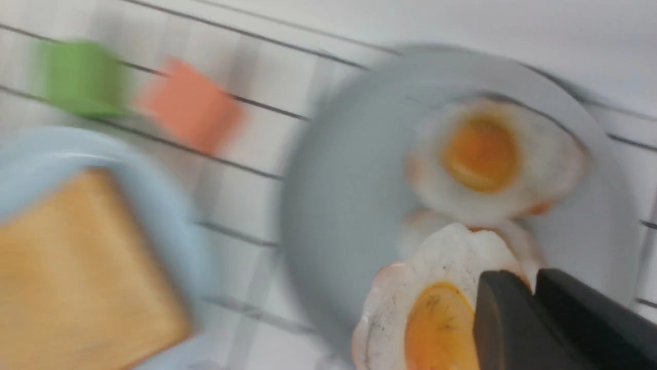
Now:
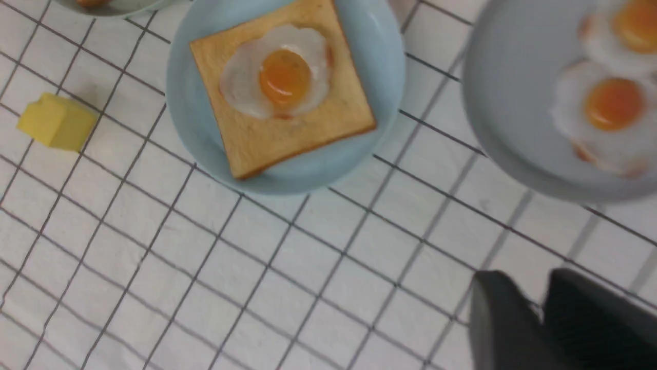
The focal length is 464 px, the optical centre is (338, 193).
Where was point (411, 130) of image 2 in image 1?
[233, 325]
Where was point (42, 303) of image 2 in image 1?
out of view
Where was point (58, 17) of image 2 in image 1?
out of view
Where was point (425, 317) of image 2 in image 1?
out of view
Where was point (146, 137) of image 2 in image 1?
out of view
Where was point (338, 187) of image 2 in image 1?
out of view
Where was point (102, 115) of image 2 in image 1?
out of view
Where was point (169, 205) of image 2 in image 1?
out of view
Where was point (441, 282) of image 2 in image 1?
out of view
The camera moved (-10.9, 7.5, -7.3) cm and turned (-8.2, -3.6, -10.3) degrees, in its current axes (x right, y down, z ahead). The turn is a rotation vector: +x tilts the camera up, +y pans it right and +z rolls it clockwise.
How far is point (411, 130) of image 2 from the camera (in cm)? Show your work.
In image 1: (233, 325)
Lens distortion: small
With the camera's turn undone = (233, 325) rotated by (8.2, 3.6, 10.3) degrees = (250, 237)
Shift in x = 250 - 411 = -161 px
Pixels from centre = 250 - 338 = -88 px
Depth = (focal length · move right - pixels from centre · move ahead) / shift = (464 · (-10.9) - (-88) · (-7.3)) / (-161) = (-5057.6 - 642.4) / (-161) = -5700 / (-161) = 35.4 cm
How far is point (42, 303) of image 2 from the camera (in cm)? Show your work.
In image 1: out of view, so can't triangulate
Depth by eye ≈ 40.9 cm
